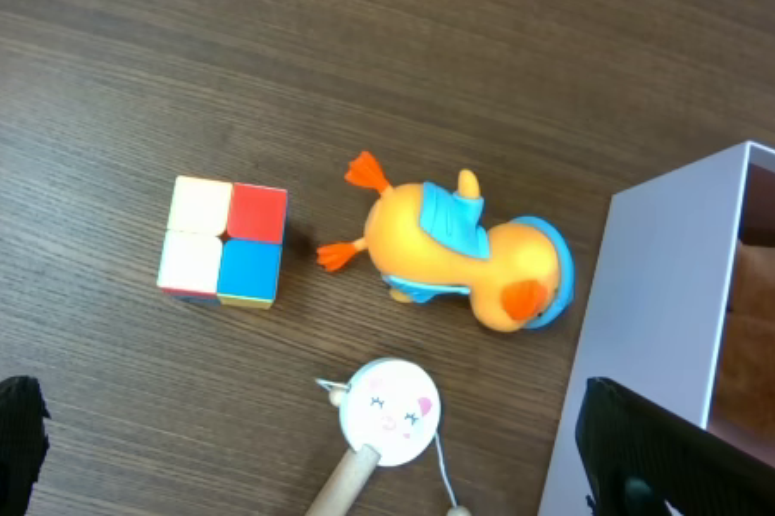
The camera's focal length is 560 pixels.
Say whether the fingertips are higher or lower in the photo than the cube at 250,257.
lower

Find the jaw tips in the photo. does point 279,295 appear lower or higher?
higher

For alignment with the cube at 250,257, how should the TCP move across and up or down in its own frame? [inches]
1.0 left / 2.0 down

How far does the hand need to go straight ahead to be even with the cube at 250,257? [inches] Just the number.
5.3

